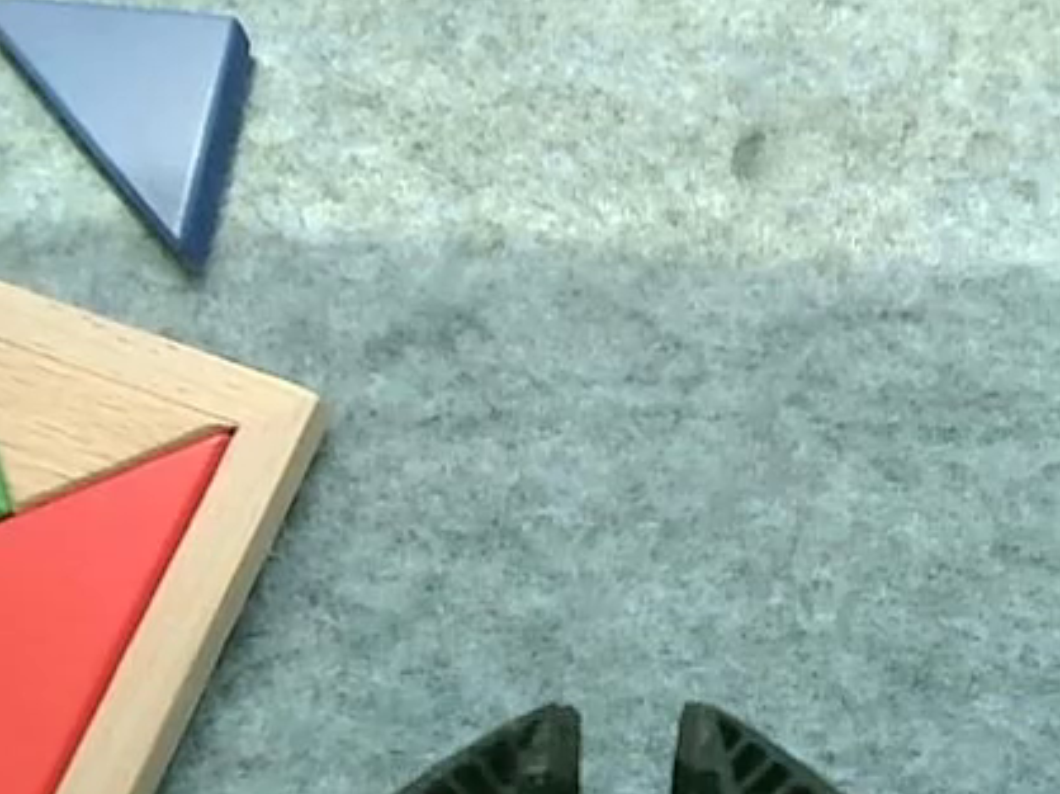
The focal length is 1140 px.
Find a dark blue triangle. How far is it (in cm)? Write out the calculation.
Pixel: (130, 82)
Edges: (79, 143), (230, 15)
Span in the image = sqrt((230 - 79)^2 + (143 - 15)^2) = 198 px
Physical span ≈ 3.4 cm
Distance = focal length * physical span / span in the image = 1140 * 3.4 / 198 = 19.6 cm
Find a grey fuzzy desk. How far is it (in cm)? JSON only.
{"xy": [1028, 424], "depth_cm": 19.1}
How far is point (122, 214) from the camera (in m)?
0.197
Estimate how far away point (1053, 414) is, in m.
0.192
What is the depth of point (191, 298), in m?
0.193
